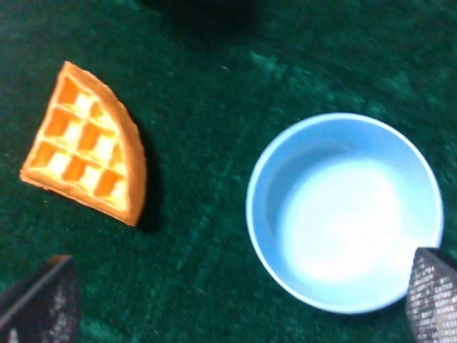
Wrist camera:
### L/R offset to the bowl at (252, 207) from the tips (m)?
Right: 0.011 meters.

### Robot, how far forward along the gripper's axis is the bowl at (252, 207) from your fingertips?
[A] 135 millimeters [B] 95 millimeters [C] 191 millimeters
A

